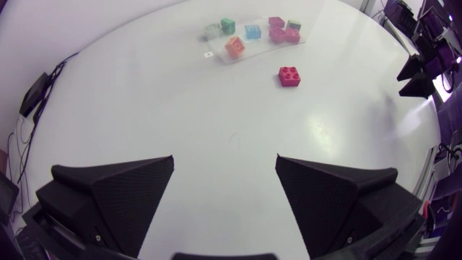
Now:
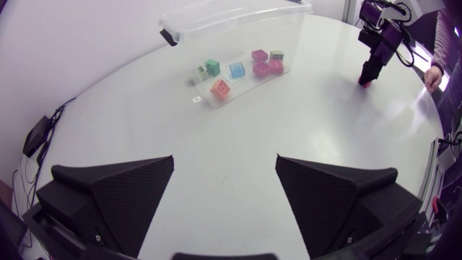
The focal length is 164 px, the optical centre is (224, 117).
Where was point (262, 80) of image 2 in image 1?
[277, 45]
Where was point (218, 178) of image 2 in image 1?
[225, 135]
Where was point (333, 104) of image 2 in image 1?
[344, 82]
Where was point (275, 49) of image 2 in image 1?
[293, 18]
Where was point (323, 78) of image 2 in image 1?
[336, 56]
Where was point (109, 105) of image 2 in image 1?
[114, 58]
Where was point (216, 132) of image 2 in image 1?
[227, 88]
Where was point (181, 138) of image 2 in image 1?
[189, 91]
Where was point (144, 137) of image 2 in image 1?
[149, 88]
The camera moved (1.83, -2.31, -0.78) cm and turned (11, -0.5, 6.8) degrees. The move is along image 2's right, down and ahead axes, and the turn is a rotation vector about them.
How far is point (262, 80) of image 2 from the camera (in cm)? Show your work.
Same point in image 1: (277, 45)
Lens distortion: too large to triangulate
Depth by eye ≈ 35.3 cm
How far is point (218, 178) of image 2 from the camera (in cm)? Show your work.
Same point in image 1: (225, 135)
Lens distortion: small
Without the rotation = (225, 135) rotated by (-11, 0.5, -6.8) degrees = (231, 168)
Parallax in x = 231 − 218 = 13 px
Pixels from centre = 231 − 224 = 7 px
Depth = (focal length × move right − pixels from centre × move ahead) ÷ parallax = (164 × 1.83 − 7 × (-0.78)) ÷ 13 = (300.12 − (-5.46)) ÷ 13 = 305.58 ÷ 13 = 23.5 cm
